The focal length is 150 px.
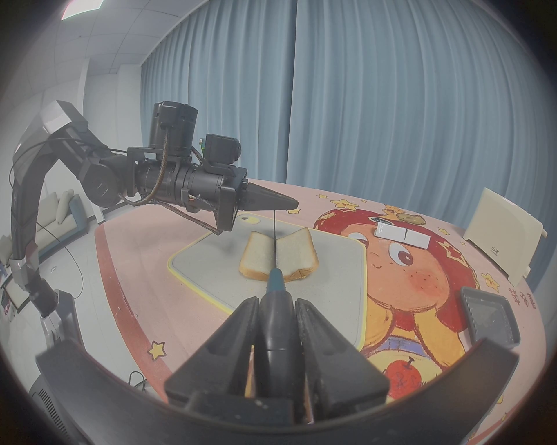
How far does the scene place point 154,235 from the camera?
0.241 metres

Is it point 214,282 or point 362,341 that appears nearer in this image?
point 362,341

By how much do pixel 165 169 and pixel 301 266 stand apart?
0.646ft

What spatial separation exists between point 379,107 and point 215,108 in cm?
132.6

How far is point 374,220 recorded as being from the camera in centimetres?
32.8

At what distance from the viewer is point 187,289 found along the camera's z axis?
151 mm

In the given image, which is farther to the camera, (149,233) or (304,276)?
(149,233)

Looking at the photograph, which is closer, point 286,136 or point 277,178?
point 286,136

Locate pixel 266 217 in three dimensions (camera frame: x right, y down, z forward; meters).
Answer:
(-0.025, -0.010, 0.315)

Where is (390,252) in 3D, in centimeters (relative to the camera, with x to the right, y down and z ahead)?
(19.3, 5.2, 21.9)

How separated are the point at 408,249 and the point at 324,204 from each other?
0.769 feet

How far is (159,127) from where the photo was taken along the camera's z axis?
0.392 ft

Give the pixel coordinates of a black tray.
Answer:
(490, 315)

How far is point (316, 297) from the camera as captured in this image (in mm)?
149

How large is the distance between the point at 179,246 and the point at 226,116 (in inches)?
53.19

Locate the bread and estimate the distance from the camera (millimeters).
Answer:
[293,252], 189 millimeters

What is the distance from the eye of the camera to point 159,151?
0.433 feet

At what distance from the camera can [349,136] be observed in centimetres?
80.3

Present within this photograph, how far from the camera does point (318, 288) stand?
16.1cm
